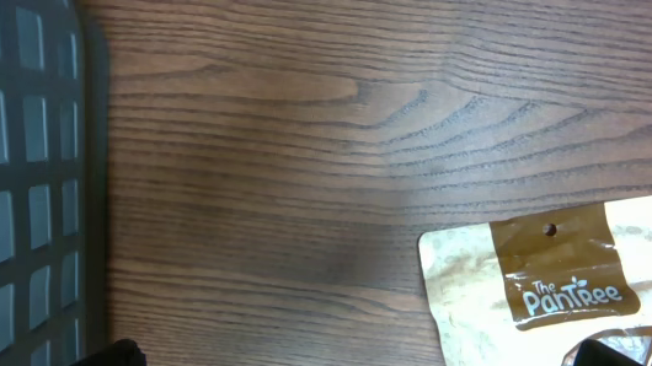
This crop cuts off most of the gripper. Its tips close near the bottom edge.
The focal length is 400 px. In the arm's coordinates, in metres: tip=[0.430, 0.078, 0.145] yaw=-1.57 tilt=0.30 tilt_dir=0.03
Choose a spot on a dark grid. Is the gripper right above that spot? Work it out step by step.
Dark grid: at (12, 184)
Spot straight below the gripper: (353, 237)
Gap right in the picture: about -0.128 m
Gap up in the picture: about 0.038 m
Picture right, in the arm's axes = (cos(yaw), sin(yaw)) = (cos(-1.57), sin(-1.57)) = (0.001, -1.000)
Picture up, in the arm's axes = (-sin(yaw), cos(yaw)) = (1.000, 0.001)
Move = gap right * picture right + gap up * picture up = -0.128 * (0.001, -1.000) + 0.038 * (1.000, 0.001) = (0.038, 0.128) m
New position = tip + move = (0.430, 0.078) + (0.038, 0.128) = (0.468, 0.206) m
Distance to move = sqrt(0.038^2 + 0.128^2) = 0.134 m
Lined up (within 0.02 m)? 0.134 >= 0.02, so no
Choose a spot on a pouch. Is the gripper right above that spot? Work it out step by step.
Pouch: at (548, 289)
Spot straight below the gripper: (353, 237)
Gap right in the picture: about 0.123 m
Gap up in the picture: about -0.032 m
Picture right, in the arm's axes = (cos(yaw), sin(yaw)) = (cos(-1.57), sin(-1.57)) = (0.001, -1.000)
Picture up, in the arm's axes = (-sin(yaw), cos(yaw)) = (1.000, 0.001)
Move = gap right * picture right + gap up * picture up = 0.123 * (0.001, -1.000) + (-0.032) * (1.000, 0.001) = (-0.032, -0.123) m
New position = tip + move = (0.430, 0.078) + (-0.032, -0.123) = (0.398, -0.045) m
Distance to move = sqrt((-0.032)^2 + (-0.123)^2) = 0.127 m
Lined up (within 0.02 m)? 0.127 >= 0.02, so no
